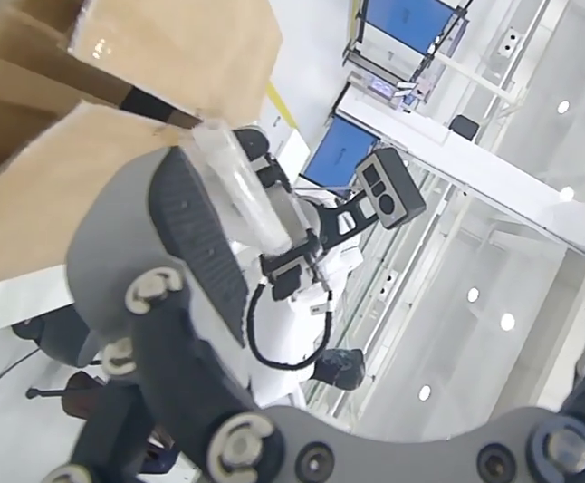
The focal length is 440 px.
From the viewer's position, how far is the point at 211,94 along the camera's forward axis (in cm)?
30.8

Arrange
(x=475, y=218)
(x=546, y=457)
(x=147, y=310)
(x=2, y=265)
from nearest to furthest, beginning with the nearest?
1. (x=546, y=457)
2. (x=147, y=310)
3. (x=2, y=265)
4. (x=475, y=218)

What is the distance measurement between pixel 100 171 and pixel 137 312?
190 millimetres

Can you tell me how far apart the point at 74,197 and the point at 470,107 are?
629.1 cm

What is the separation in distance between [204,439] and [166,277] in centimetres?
3.0

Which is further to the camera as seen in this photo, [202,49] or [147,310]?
[202,49]

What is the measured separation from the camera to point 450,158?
521.6cm

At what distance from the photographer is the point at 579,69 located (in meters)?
5.105

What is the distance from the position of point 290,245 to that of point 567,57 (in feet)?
21.625

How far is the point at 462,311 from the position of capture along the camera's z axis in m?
6.413

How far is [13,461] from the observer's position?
3.032 m

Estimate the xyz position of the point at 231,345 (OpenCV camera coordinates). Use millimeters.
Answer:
(-11, 19, 90)

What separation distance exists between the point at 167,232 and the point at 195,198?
0.021m

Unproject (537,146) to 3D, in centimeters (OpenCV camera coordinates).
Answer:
(342.4, -128.6, 546.8)

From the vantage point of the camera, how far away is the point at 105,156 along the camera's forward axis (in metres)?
0.240

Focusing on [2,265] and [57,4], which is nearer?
[57,4]

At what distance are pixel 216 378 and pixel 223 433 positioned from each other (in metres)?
0.010

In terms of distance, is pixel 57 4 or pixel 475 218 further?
pixel 475 218

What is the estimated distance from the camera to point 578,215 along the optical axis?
14.641 feet

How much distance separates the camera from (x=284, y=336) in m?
0.466

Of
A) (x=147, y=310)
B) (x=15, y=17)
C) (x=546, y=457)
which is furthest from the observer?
(x=15, y=17)

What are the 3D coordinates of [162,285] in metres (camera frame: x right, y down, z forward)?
(-0.023, 0.007, 0.088)

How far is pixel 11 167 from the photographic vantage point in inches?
7.27
